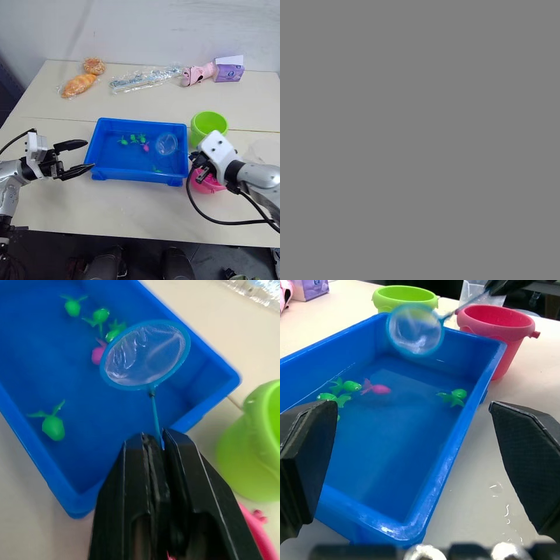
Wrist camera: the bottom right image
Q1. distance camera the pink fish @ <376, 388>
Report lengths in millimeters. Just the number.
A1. 296

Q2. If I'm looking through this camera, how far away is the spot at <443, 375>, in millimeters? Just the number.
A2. 332

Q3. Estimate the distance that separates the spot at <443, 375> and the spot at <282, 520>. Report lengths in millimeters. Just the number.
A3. 296

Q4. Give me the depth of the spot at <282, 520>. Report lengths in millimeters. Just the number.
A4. 59

